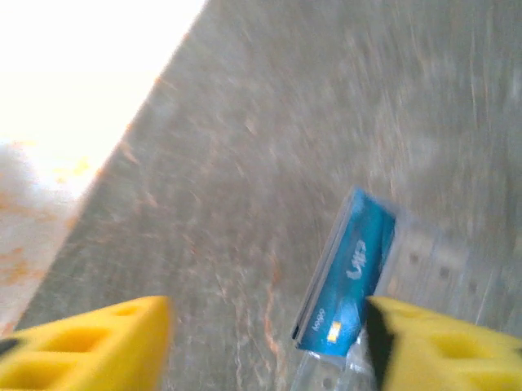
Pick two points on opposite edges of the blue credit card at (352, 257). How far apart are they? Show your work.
Real span ≈ 9.5 cm
Edges: (319, 353), (374, 199)
Apparent span = sqrt((374 - 319)^2 + (353 - 199)^2) = 164 px
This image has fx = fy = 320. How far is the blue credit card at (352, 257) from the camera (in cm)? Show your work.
Depth = focal length * real span / apparent span = 320 * 9.5 / 164 = 18.5 cm
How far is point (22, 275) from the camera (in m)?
0.37
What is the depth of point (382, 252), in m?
0.20
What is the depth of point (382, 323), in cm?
7.5
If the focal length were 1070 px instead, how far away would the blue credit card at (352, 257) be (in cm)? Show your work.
Depth = focal length * real span / apparent span = 1070 * 9.5 / 164 = 62.0 cm
